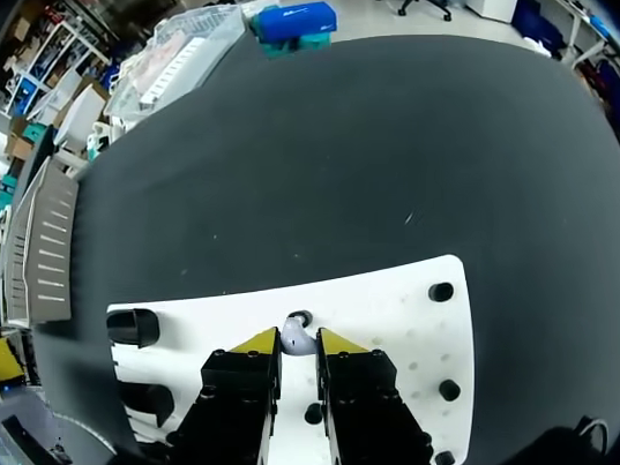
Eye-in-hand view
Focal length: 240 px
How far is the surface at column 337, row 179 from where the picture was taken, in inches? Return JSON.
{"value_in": 6.3}
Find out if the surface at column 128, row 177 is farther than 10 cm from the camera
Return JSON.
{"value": true}
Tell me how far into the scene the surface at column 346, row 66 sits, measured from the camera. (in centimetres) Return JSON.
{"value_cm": 18.6}
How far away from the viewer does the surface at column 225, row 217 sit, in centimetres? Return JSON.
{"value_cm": 17.2}
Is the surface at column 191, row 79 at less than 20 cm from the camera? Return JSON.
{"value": false}
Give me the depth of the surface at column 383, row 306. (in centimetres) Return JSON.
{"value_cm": 12.8}
